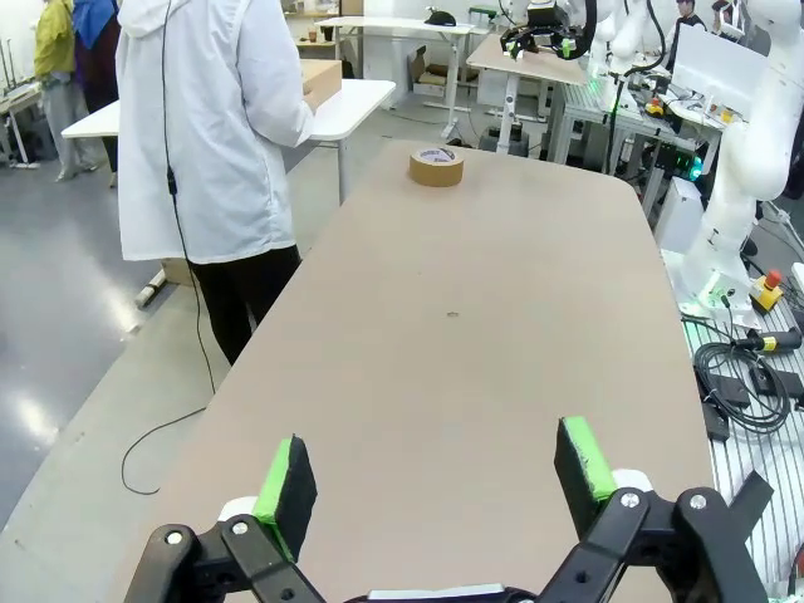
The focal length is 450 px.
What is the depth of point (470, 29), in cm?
309.5
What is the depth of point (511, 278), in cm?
67.2
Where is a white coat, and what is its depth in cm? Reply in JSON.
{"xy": [233, 68], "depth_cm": 66.9}
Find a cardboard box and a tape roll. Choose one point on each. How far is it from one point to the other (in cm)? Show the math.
Cardboard box: pixel (322, 74), depth ≈ 122.1 cm
Tape roll: pixel (436, 166), depth ≈ 84.9 cm
Gap across the image ≈ 51.5 cm
Depth gap = 122.1 − 84.9 = 37.2 cm
Distance = √(gap across the image² + depth gap²) = √(51.5² + 37.2²) = 63.5 cm
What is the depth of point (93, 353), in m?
1.658
